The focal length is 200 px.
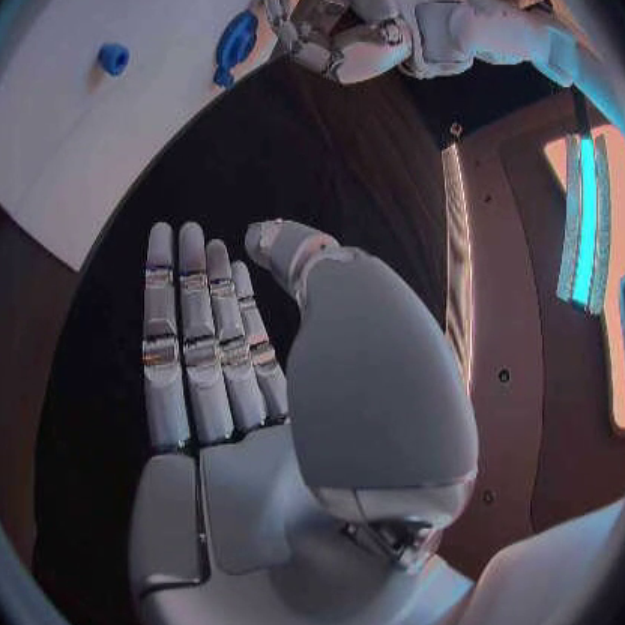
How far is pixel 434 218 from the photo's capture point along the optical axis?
1.560 m

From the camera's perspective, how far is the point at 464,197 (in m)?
1.760

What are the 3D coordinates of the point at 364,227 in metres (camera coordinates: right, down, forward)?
(0.229, -0.296, 0.848)

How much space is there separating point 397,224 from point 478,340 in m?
1.162

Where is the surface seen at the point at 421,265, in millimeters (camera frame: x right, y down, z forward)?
(764, -260, 1300)

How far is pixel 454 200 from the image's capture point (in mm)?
1855

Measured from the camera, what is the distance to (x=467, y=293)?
158.6cm

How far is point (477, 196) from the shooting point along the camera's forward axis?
162.5 centimetres

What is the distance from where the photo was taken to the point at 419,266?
1.284 metres

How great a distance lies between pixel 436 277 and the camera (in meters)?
1.516

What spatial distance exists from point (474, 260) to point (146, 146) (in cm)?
227.2

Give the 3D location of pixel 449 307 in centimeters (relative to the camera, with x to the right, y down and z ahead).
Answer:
(132.0, -3.1, 170.8)

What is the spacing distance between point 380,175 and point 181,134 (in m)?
1.042

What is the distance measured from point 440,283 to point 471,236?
62.5 centimetres

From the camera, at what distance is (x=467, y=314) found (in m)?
1.546

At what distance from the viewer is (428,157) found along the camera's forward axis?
1606mm
